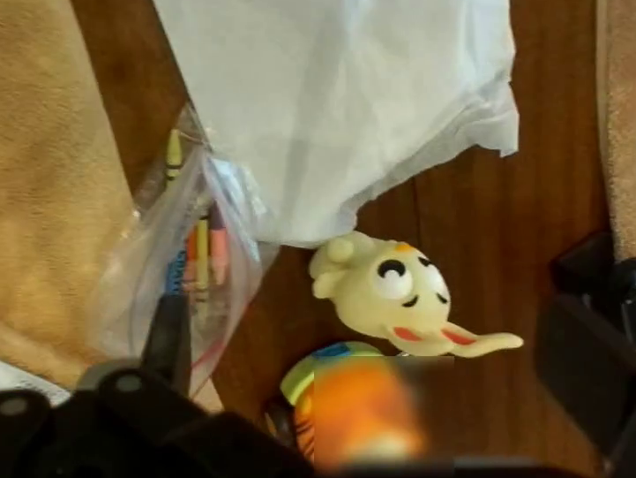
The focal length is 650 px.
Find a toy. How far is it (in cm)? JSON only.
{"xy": [378, 278], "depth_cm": 33.4}
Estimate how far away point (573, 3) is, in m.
0.401
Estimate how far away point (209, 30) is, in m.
0.336
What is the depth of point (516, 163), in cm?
43.5
